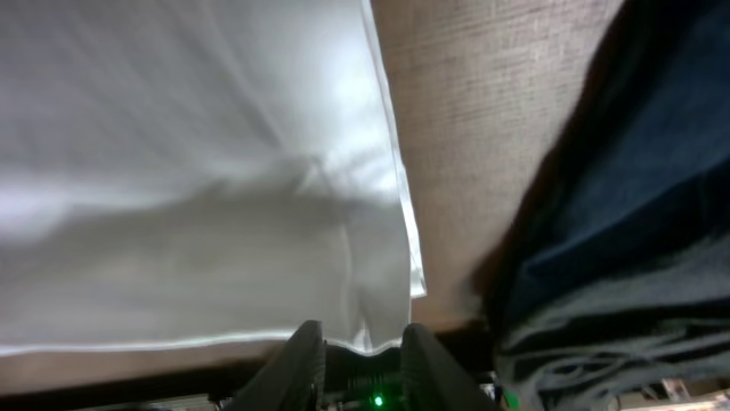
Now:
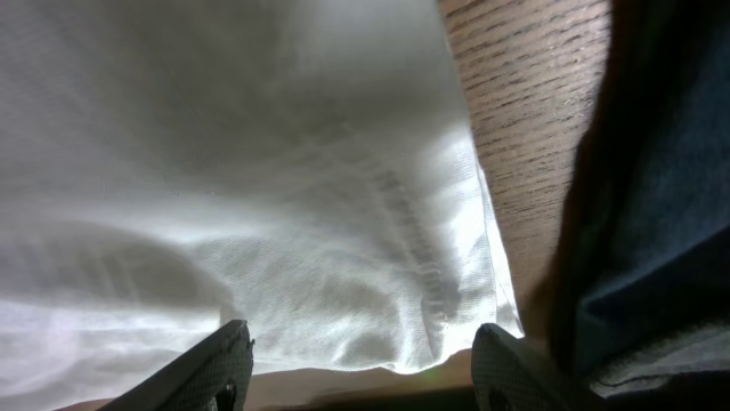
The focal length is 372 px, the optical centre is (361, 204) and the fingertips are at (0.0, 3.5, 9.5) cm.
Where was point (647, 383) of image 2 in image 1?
[556, 321]
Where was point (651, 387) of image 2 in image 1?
[558, 325]
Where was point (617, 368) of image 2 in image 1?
[540, 311]
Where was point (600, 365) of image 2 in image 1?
[527, 310]
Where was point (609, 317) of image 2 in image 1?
[540, 276]
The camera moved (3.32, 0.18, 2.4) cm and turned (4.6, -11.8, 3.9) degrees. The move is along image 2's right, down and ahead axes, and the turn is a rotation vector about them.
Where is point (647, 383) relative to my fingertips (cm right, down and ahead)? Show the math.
In image 1: (556, 321)
Lens distortion: small
Without the rotation = (556, 321) rotated by (-4.6, 11.8, -3.9) degrees = (686, 357)
Shift in x = 686 − 647 = 39 px
Pixels from centre = 686 − 361 = 325 px
Depth = (focal length × move right − pixels from centre × move ahead) / shift = (372 × 3.32 − 325 × 2.4) / 39 = (1235.04 − 780) / 39 = 455.04 / 39 = 11.7 cm
Right of the camera ≈ 9.1 cm
Down from the camera ≈ 5.8 cm
From the fingertips = (right, down, depth) − fingertips = (9.1, 5.8, 11.7) − (0.0, 3.5, 9.5) = (9.1, 2.3, 2.2) cm
Between the fingers? no
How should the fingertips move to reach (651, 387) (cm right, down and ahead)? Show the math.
In image 1: (558, 325)
Lens distortion: small
Without the rotation = (558, 325) rotated by (-4.6, 11.8, -3.9) degrees = (690, 361)
Shift in x = 690 − 651 = 39 px
Pixels from centre = 690 − 361 = 329 px
Depth = (focal length × move right − pixels from centre × move ahead) / shift = (372 × 3.32 − 329 × 2.4) / 39 = (1235.04 − 789.6) / 39 = 445.44 / 39 = 11.4 cm
Right of the camera ≈ 9.0 cm
Down from the camera ≈ 5.7 cm
From the fingertips = (right, down, depth) − fingertips = (9.0, 5.7, 11.4) − (0.0, 3.5, 9.5) = (9.0, 2.2, 1.9) cm
Between the fingers? no
